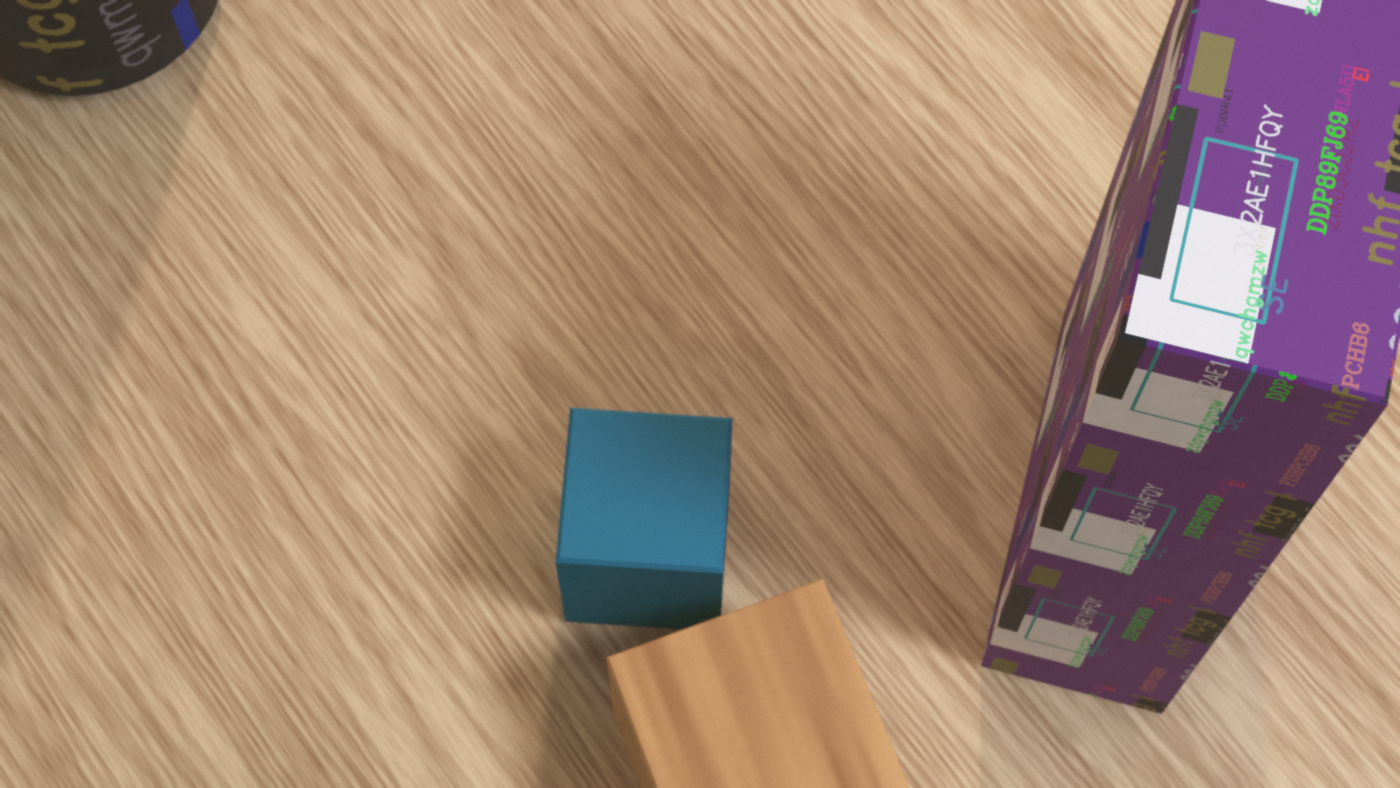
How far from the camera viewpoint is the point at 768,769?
46.0cm

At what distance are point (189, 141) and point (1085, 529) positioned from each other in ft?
0.822

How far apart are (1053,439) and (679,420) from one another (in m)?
0.080

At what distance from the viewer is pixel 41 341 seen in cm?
54.4

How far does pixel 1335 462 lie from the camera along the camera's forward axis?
0.368 metres

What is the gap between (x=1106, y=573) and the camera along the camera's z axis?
44.1cm

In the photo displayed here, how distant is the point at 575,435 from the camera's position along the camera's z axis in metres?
0.489

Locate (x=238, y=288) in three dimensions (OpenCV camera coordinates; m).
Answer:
(-0.107, -0.024, 0.549)

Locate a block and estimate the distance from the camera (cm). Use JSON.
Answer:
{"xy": [643, 518], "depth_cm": 48.2}

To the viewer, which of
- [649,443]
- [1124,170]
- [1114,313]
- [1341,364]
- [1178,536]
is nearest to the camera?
[1341,364]

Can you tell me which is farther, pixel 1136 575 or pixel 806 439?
pixel 806 439

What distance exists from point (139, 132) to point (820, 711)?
223 mm

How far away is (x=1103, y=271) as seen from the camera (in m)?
0.431

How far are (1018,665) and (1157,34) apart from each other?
0.544ft

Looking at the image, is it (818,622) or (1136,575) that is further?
(818,622)

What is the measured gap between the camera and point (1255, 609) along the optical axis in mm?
521

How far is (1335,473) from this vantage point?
0.372m

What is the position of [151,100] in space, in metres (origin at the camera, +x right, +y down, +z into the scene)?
(-0.131, -0.070, 0.567)
